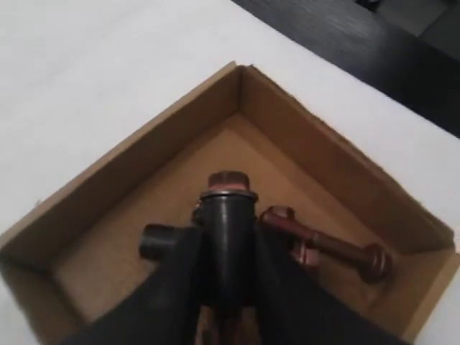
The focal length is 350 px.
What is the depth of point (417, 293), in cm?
16.2
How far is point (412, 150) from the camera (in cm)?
24.5
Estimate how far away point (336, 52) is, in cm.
28.4
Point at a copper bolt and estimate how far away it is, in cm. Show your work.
Location: (371, 260)
Opposite edges: (273, 206), (389, 272)
Apparent size = √((389 − 273)² + (272 − 206)²) = 133 px
Physical size ≈ 7.2 cm
Distance = focal length × physical size / apparent size = 350 × 7.2 / 133 = 18.9 cm
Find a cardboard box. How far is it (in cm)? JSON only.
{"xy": [72, 264], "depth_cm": 19.5}
